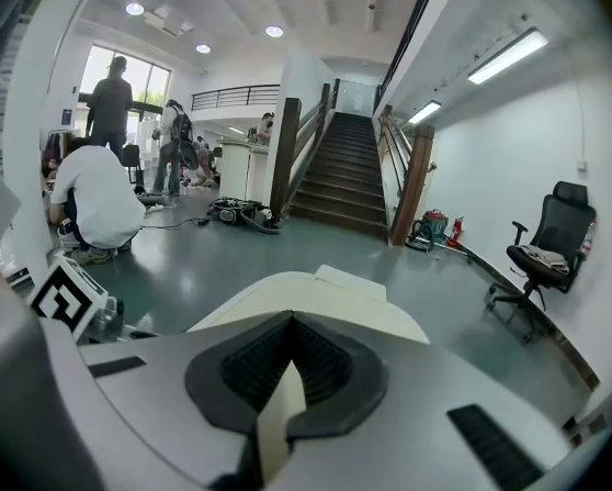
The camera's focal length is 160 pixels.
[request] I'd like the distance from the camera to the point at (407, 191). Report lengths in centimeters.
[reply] About 147.1 centimeters from the camera.
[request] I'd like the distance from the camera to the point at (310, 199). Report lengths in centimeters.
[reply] About 205.3 centimeters from the camera.
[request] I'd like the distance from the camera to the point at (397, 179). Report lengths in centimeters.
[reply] About 190.8 centimeters from the camera.
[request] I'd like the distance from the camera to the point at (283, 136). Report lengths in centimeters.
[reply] About 148.7 centimeters from the camera.
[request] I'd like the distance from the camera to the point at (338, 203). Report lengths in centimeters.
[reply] About 201.5 centimeters from the camera.
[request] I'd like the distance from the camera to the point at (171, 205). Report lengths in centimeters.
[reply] About 152.8 centimeters from the camera.
